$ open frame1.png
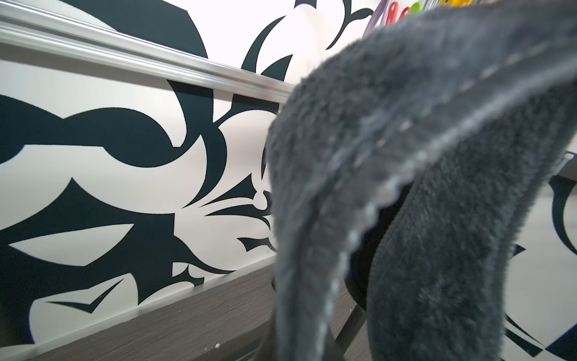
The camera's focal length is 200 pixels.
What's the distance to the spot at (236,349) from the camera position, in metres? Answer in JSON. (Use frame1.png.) {"answer_m": 0.350}
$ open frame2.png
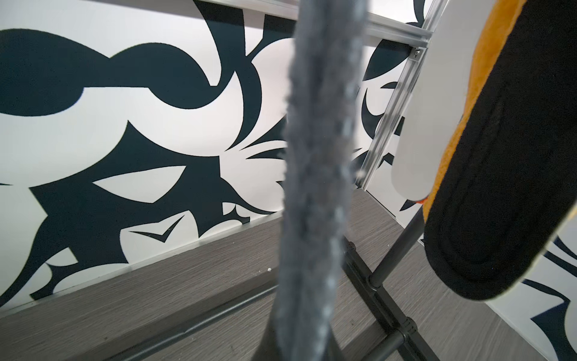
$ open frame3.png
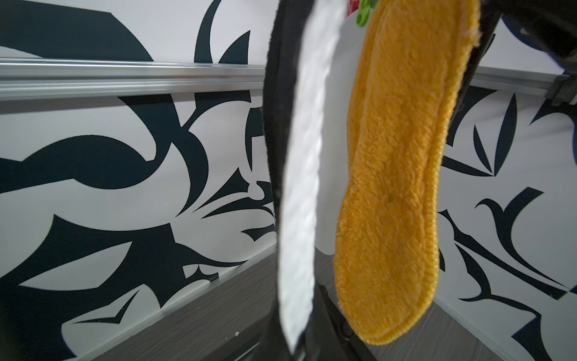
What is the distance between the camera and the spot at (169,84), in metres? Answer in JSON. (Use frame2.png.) {"answer_m": 0.271}
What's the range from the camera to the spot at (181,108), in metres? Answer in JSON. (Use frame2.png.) {"answer_m": 0.295}
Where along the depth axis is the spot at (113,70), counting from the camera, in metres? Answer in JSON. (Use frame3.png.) {"answer_m": 0.213}
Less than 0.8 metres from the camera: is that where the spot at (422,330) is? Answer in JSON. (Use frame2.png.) {"answer": true}
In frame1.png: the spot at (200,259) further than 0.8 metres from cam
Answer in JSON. {"answer": false}
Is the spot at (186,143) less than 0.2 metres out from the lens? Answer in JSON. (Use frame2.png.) {"answer": false}
